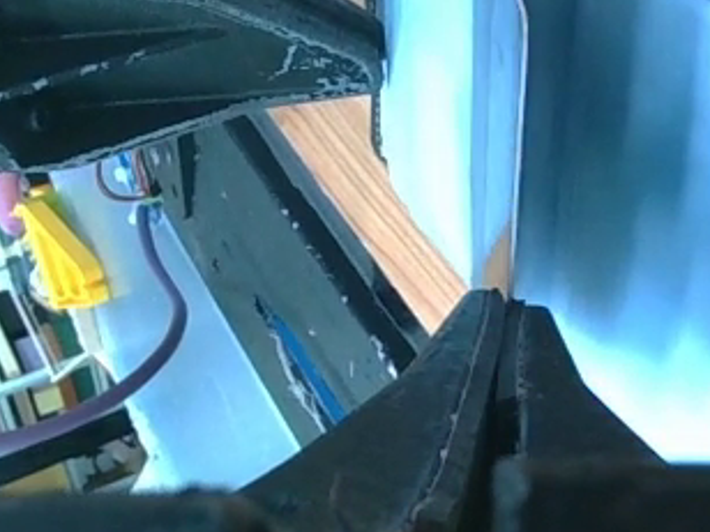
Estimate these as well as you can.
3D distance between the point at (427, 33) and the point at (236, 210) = 22.1 cm
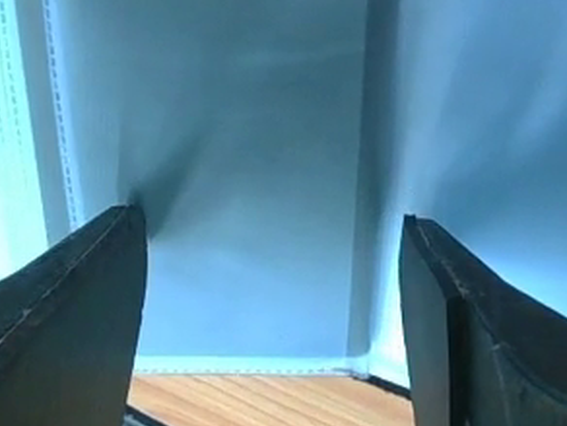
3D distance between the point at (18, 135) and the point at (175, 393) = 9.8 cm
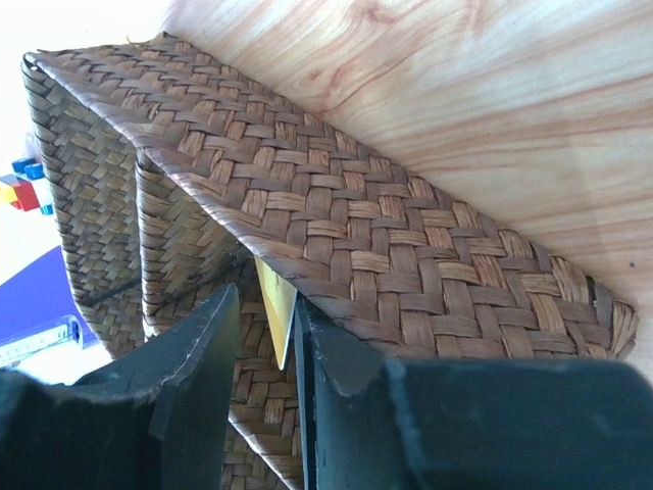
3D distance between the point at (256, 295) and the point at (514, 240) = 12.1 cm
